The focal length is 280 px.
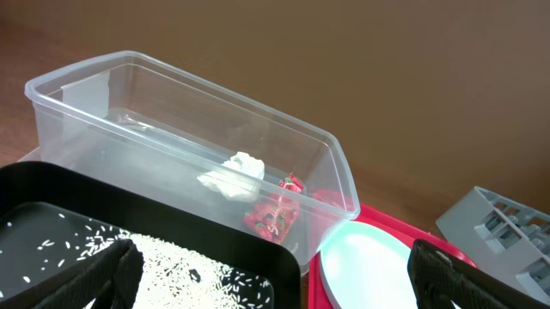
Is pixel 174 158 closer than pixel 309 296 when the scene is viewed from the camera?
Yes

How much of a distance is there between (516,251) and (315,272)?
321mm

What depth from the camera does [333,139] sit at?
39.9 cm

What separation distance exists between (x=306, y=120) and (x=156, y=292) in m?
0.454

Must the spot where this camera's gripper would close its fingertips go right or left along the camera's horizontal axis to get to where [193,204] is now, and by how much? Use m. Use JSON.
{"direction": "left", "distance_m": 0.078}

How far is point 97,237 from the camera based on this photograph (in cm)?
25.1

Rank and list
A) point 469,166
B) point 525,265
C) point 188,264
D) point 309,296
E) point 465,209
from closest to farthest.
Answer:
point 188,264
point 309,296
point 525,265
point 465,209
point 469,166

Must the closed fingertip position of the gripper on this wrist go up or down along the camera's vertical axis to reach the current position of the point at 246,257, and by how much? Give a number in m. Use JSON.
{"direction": "down", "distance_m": 0.070}

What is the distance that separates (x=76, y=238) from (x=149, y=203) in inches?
2.59

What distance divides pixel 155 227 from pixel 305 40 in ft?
1.401

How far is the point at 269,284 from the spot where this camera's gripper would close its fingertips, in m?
0.213

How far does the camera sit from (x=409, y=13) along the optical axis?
1.644 ft

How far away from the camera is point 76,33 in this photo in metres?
0.542

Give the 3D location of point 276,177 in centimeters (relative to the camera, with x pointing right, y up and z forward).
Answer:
(0.1, -3.5, 44.6)

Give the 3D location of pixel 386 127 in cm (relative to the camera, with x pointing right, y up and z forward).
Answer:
(24.1, 6.1, 60.7)

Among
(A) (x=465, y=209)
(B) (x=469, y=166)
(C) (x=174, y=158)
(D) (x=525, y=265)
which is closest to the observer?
(C) (x=174, y=158)

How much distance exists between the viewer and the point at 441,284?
77 millimetres

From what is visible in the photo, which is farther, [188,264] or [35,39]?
[35,39]

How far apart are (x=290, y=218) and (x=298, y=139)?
0.172 metres

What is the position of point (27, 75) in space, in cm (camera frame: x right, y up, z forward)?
(-37.2, 12.0, 41.4)

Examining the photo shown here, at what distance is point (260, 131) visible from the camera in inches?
16.38

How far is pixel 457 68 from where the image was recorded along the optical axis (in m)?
0.542

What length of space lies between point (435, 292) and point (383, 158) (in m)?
0.600

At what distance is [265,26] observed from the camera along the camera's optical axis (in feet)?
1.712

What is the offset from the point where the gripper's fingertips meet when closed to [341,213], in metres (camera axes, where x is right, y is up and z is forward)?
(0.062, -0.020, 0.162)

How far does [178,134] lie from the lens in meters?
0.423

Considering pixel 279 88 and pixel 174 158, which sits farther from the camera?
pixel 279 88
